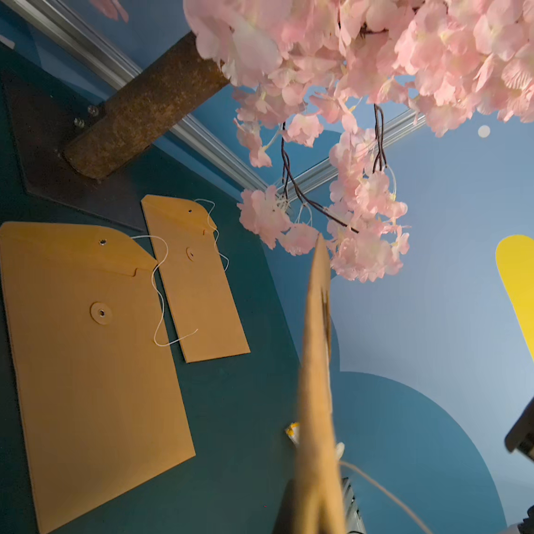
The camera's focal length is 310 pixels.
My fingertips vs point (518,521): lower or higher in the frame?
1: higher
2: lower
1
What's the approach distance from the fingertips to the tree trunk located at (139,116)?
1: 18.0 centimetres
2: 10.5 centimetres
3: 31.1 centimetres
3
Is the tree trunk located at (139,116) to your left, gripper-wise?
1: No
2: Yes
2
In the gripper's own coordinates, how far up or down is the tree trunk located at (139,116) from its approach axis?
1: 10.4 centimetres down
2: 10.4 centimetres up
2
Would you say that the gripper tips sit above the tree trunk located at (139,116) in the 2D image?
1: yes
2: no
2
